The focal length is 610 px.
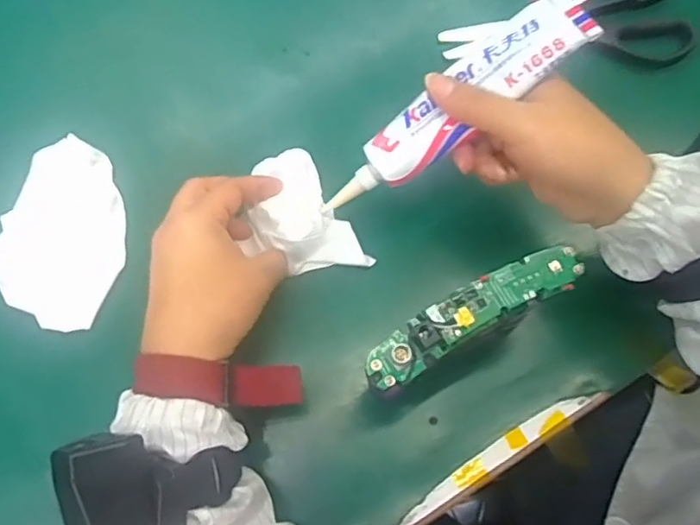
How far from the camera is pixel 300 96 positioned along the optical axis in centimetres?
44.6

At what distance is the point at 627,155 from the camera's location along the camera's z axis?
0.316 m

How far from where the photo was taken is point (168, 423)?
28.3cm

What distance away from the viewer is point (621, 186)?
1.024 feet

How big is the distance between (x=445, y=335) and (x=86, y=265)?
0.780ft

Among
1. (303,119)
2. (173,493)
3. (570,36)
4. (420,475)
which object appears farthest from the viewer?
(303,119)

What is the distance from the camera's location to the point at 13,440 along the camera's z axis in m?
0.386

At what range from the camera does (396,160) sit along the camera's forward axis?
34.5 cm

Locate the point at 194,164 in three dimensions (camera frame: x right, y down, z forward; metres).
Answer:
(-0.110, -0.069, 0.431)

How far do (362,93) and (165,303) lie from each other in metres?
0.223

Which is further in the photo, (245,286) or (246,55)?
(246,55)

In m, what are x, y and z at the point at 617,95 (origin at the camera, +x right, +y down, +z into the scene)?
(0.206, -0.129, 0.469)

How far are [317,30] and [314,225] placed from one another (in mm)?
173

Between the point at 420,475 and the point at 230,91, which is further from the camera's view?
the point at 230,91

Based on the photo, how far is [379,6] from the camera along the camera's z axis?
46.9cm

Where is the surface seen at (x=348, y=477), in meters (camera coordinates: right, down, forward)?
(-0.001, 0.131, 0.373)

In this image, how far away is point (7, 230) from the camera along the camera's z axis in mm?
383

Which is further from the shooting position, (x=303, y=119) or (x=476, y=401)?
(x=303, y=119)

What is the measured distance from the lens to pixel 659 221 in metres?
0.306

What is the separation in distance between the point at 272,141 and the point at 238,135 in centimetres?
2.5

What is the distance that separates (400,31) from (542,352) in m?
0.258

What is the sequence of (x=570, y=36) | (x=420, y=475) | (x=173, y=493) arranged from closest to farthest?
(x=173, y=493) < (x=570, y=36) < (x=420, y=475)
